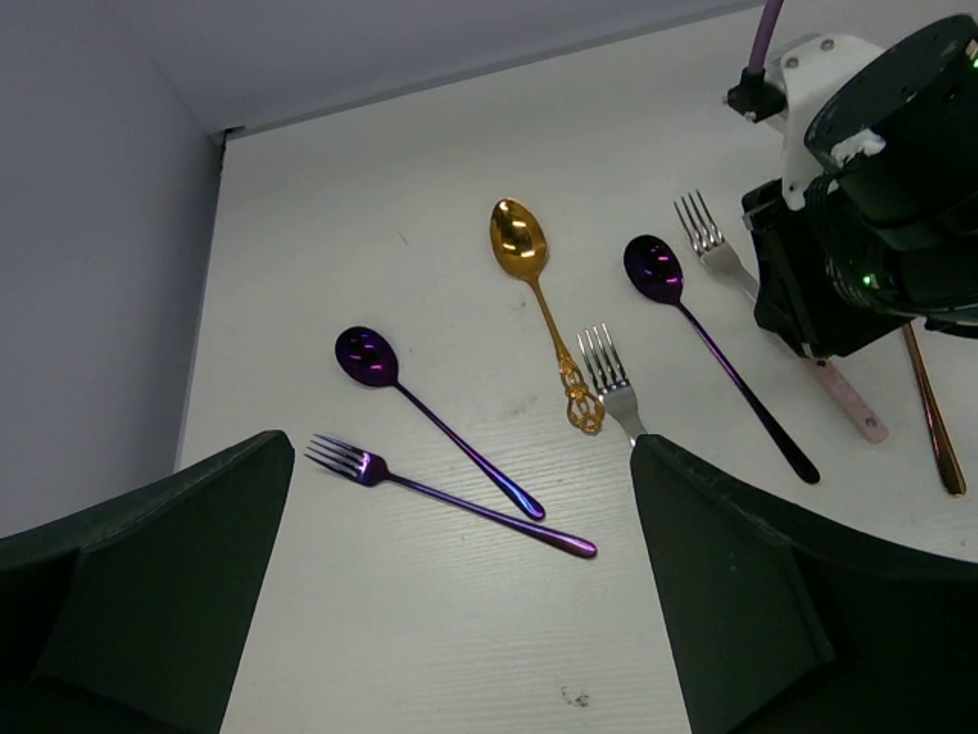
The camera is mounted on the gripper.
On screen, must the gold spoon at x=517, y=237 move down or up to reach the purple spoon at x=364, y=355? Down
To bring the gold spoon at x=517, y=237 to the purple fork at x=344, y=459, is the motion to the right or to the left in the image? Left
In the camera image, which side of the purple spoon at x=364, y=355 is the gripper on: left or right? Right
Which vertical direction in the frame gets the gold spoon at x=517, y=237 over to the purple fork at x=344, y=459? Down
